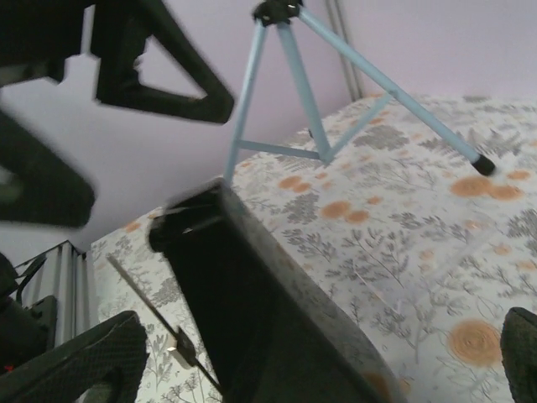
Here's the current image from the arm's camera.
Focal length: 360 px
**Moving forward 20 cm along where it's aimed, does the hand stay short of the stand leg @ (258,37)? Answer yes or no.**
yes

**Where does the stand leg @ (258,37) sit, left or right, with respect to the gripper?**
left

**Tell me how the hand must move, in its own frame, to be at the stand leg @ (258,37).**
8.5 cm to the left, 6.8 cm up and 40.2 cm forward

